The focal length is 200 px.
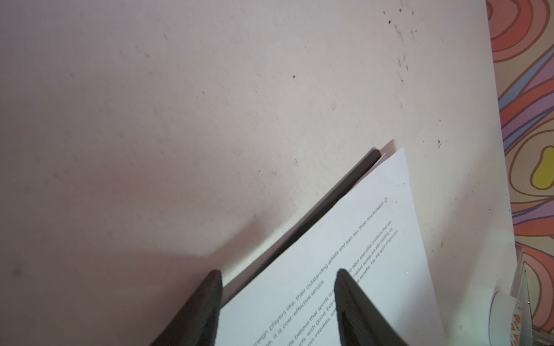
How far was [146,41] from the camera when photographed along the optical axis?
0.080 m

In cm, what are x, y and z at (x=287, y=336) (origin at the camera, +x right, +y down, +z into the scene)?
(0.6, 9.0, 12.0)

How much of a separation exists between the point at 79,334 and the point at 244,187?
7.8cm

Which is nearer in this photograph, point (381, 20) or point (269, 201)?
point (269, 201)

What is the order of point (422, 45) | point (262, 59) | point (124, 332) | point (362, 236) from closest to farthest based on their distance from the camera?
point (124, 332) < point (262, 59) < point (362, 236) < point (422, 45)

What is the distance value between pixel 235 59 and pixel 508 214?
61.2 centimetres

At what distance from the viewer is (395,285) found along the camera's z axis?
7.31 inches

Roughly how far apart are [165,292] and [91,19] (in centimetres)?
10.2

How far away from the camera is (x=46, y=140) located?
0.066 metres

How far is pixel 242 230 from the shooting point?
0.105m

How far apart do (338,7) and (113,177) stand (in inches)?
6.56

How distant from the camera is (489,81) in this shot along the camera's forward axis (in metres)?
0.346

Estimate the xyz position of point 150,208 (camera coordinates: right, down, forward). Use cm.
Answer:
(-5.2, 1.4, 8.3)

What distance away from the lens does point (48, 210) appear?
0.219ft

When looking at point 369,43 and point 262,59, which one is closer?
point 262,59

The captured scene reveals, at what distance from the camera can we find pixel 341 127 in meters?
0.145

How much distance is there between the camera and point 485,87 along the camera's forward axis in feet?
1.093

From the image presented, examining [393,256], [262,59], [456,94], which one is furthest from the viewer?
[456,94]

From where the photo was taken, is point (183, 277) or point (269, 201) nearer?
point (183, 277)

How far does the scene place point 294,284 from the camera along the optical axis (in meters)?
0.123

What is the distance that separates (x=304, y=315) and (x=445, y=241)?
224 millimetres

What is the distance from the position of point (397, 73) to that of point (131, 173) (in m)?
0.217

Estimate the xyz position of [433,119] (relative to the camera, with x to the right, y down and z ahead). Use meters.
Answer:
(0.176, -0.056, 0.228)
